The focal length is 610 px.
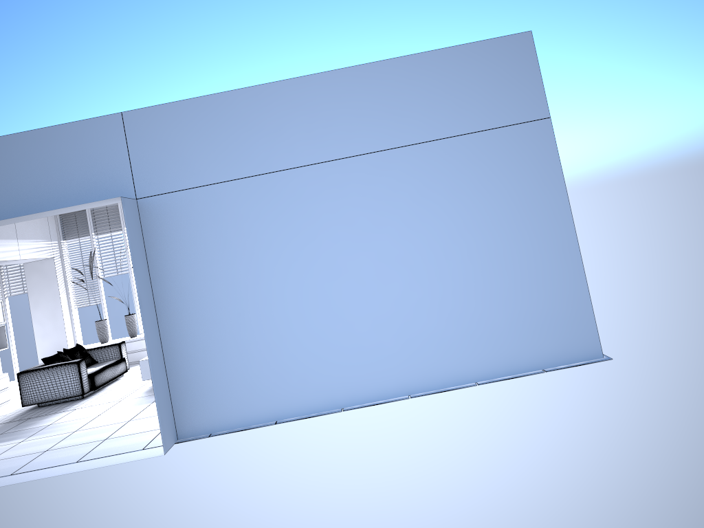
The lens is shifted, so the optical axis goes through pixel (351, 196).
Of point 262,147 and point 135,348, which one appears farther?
point 135,348

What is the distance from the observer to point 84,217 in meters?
12.0

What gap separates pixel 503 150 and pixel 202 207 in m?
2.83

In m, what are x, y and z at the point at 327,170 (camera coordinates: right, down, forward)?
(-0.23, -0.24, 5.60)

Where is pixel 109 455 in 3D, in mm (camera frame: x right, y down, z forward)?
(-2163, 2310, 5408)

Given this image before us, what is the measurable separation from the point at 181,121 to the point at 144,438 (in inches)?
119

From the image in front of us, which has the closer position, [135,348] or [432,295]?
[432,295]

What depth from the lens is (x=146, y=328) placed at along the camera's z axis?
17.2 ft

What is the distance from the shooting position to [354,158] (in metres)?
5.59

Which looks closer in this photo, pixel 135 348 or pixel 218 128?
pixel 218 128

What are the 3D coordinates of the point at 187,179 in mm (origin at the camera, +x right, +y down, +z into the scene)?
(-1527, -156, 5618)

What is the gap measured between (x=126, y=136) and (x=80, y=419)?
3.71 meters

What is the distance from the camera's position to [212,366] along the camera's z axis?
5504 millimetres

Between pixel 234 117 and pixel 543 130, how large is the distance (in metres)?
2.86

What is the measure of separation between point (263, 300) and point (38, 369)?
15.7 feet

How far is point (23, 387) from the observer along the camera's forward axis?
840 centimetres

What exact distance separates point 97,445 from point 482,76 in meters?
5.07

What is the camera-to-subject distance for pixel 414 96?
5621mm

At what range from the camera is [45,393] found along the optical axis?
8.39 m

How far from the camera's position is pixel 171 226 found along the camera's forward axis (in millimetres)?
5595

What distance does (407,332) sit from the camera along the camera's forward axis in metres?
5.48
